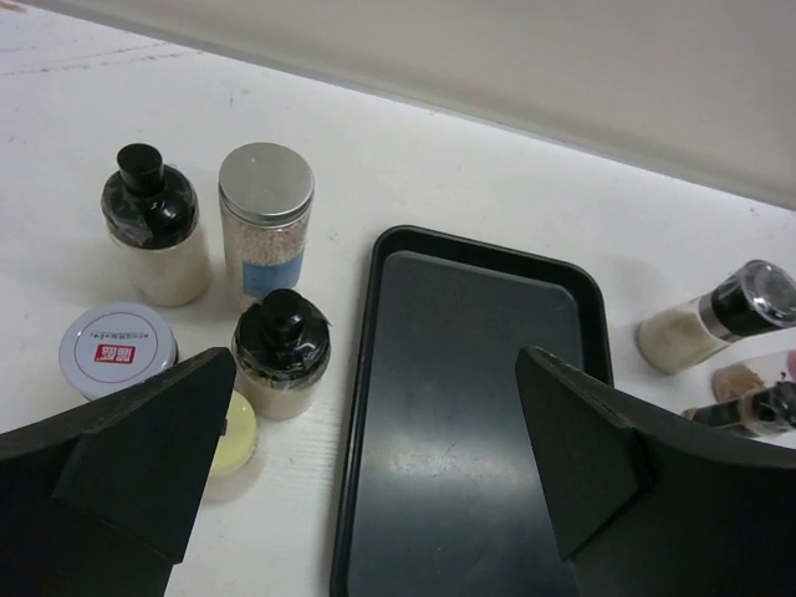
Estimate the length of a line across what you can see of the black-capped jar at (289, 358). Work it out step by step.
Physical size ≈ 6.2 cm
Endpoints: (234, 332), (323, 374)
Size in the image = √((323 - 234)² + (374 - 332)²) = 98 px
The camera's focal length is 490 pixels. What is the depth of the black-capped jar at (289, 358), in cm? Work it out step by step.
Depth = focal length × physical size / size in the image = 490 × 6.2 / 98 = 31.0 cm
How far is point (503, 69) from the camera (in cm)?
55.6
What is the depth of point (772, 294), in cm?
39.4
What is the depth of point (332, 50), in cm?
56.2
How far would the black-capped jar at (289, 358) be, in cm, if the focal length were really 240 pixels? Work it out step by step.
Depth = focal length × physical size / size in the image = 240 × 6.2 / 98 = 15.2 cm
